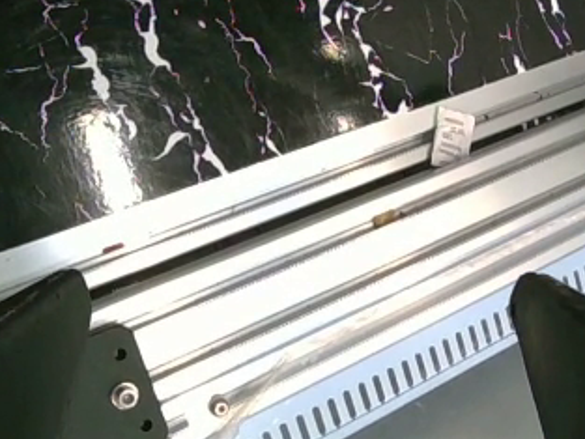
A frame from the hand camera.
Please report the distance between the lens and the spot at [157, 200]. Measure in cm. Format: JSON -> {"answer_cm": 38.7}
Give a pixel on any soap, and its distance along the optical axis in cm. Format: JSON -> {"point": null, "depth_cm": null}
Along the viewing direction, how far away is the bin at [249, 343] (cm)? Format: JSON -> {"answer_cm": null}
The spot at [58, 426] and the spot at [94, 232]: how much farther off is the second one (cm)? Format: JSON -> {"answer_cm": 23.9}
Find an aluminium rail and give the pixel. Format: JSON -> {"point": [464, 230]}
